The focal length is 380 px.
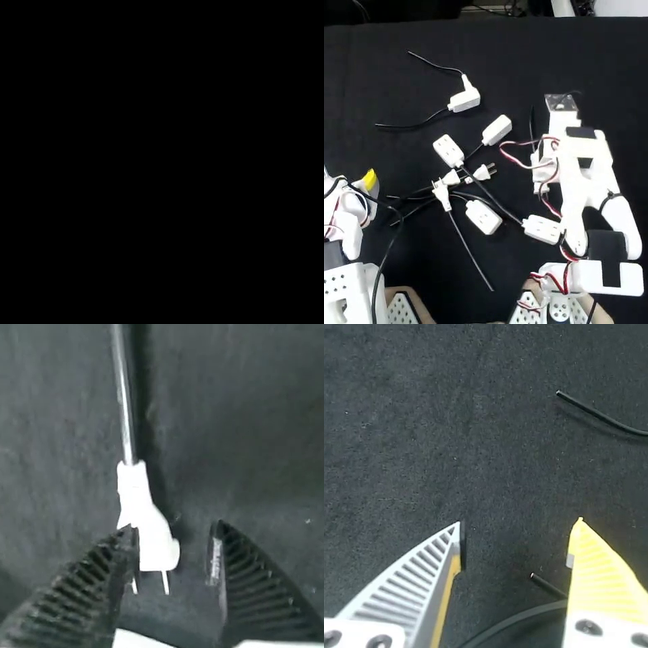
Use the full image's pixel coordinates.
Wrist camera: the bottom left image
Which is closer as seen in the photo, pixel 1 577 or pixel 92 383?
pixel 92 383

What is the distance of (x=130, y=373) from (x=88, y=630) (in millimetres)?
75

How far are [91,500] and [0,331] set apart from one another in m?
0.06

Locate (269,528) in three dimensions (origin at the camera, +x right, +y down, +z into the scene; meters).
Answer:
(0.039, 0.015, 0.136)

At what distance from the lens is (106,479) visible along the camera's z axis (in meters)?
0.13

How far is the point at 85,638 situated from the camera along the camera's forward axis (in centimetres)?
8.5

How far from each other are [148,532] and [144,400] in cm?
4.4

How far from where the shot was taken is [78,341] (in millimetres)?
115

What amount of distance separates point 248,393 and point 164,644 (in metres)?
0.11

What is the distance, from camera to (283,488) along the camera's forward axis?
0.425ft

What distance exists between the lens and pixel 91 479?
132 millimetres

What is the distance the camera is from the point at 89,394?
12.1 cm

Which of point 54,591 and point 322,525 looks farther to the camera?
point 322,525

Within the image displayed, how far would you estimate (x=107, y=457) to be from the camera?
0.422ft

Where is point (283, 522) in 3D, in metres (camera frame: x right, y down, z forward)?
(0.044, 0.013, 0.134)

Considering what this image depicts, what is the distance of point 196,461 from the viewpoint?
127 mm
